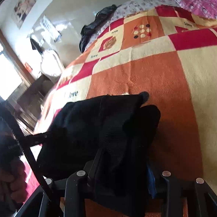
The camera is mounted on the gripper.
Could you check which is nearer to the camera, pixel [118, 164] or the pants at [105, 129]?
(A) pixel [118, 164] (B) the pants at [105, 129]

A

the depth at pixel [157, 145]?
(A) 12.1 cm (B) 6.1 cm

A

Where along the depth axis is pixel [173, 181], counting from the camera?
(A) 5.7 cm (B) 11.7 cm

A

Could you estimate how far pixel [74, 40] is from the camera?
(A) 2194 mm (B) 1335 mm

B

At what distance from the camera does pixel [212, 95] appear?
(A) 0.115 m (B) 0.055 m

A

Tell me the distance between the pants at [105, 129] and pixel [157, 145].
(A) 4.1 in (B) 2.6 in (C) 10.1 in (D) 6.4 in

B

